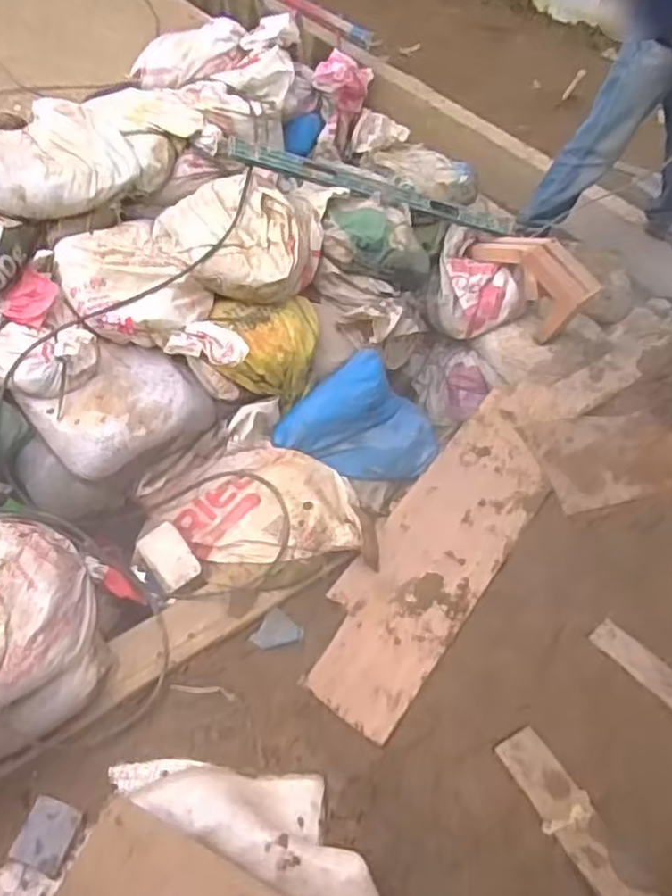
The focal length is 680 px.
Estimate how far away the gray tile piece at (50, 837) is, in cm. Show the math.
Opposite edges: (64, 802), (30, 869)
Physical size ≈ 14.2 cm
Size in the image = √((64 - 30)² + (869 - 802)²) = 75 px
Distance from the camera = focal length × physical size / size in the image = 680 × 14.2 / 75 = 128.7 cm
